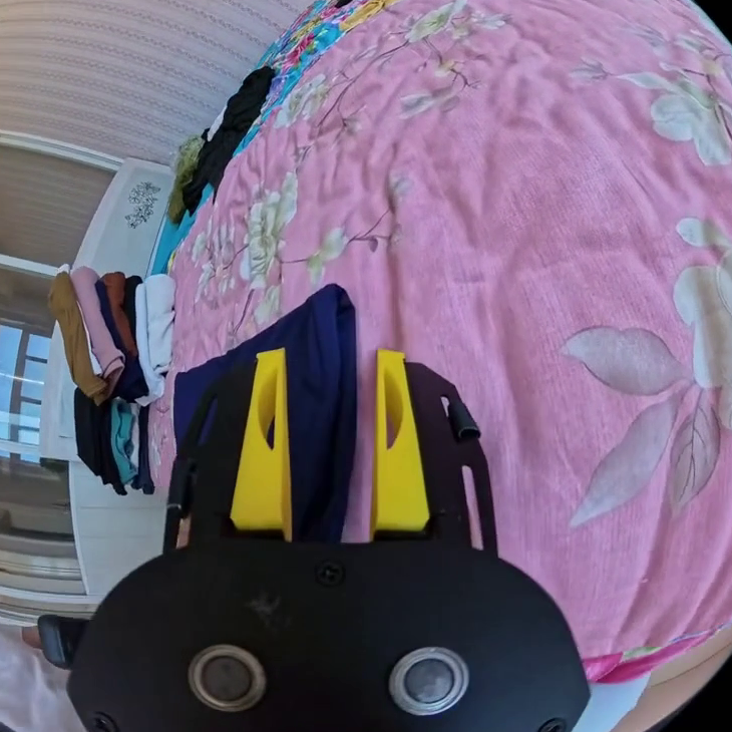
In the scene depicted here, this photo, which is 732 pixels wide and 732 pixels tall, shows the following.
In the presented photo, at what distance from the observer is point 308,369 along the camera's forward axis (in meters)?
0.18

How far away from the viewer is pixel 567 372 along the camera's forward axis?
112 millimetres

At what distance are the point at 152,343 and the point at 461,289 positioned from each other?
0.75 metres

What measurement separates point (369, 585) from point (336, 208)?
0.28 meters

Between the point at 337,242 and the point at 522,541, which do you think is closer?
the point at 522,541

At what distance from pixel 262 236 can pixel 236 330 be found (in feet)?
0.45

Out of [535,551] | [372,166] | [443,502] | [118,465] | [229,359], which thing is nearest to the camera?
[443,502]

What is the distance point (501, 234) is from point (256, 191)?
1.380 feet

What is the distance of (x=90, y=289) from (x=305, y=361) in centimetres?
75.0

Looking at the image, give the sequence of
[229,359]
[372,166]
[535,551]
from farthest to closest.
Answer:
1. [229,359]
2. [372,166]
3. [535,551]

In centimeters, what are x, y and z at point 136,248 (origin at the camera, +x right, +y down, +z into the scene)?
(-128.2, -66.6, 116.8)

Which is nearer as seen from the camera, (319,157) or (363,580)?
(363,580)

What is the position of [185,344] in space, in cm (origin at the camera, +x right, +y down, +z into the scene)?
(-39.7, -4.5, 53.9)

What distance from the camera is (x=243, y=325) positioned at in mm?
342

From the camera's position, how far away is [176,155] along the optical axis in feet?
3.00

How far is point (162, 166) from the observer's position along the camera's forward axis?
4.253 ft

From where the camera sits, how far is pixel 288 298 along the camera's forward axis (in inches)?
10.47

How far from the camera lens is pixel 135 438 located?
69.3cm

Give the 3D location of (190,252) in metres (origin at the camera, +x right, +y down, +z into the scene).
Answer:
(-0.470, -0.308, 0.627)

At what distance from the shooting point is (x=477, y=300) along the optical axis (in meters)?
0.14

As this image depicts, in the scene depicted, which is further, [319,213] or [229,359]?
[229,359]

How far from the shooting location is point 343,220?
23.1 centimetres

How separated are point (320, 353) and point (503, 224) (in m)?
0.14
